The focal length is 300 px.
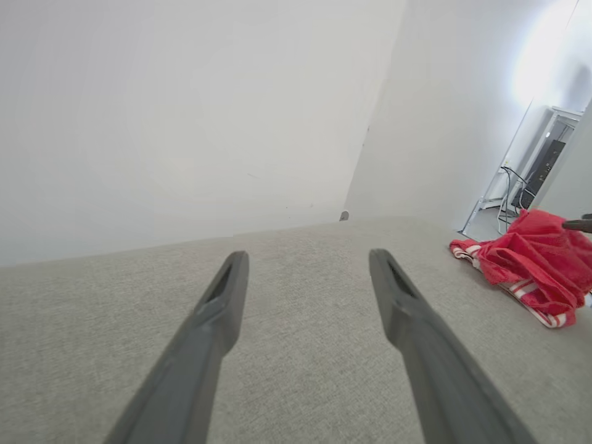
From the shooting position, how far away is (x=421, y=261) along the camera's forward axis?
1.264 feet

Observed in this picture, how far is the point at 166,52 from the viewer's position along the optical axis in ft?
1.185

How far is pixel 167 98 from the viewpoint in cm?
39.0

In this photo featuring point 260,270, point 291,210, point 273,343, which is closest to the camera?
point 273,343

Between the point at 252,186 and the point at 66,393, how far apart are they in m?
0.403

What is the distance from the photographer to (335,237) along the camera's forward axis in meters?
0.396

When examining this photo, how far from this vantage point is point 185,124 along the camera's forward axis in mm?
419

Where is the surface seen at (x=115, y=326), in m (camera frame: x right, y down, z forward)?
(-0.124, 0.072, 0.215)

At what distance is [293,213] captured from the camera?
632 mm

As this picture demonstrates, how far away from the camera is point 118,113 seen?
367 mm

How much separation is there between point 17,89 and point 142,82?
12.1 centimetres

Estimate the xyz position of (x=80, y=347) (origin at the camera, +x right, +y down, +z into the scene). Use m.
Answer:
(-0.136, 0.079, 0.196)

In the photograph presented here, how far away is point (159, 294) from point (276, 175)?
0.348 meters

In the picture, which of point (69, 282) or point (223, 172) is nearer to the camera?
point (69, 282)

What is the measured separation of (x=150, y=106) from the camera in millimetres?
385

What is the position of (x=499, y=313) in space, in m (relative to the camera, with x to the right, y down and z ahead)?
(0.220, 0.100, 0.319)

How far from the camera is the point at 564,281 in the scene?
0.348m

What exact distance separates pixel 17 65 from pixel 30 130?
0.066 meters

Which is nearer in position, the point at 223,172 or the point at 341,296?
the point at 341,296

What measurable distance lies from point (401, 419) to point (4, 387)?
229mm

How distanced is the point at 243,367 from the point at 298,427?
50mm

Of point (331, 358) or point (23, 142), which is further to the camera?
point (23, 142)

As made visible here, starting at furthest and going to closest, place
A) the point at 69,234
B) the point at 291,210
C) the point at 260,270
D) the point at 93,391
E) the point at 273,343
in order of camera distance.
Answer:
the point at 291,210 → the point at 69,234 → the point at 260,270 → the point at 273,343 → the point at 93,391
